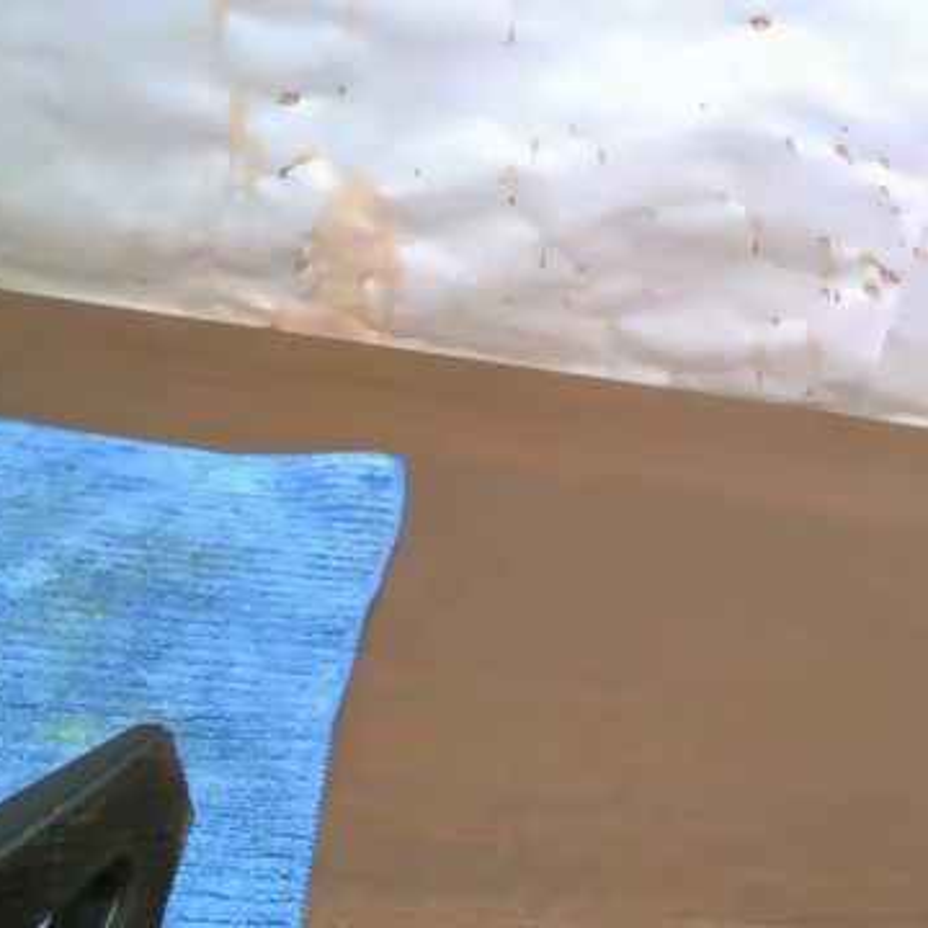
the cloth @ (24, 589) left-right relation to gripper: Left
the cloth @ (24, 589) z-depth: 34.2 cm
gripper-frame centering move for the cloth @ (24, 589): 22.6 cm to the left / 12.4 cm down
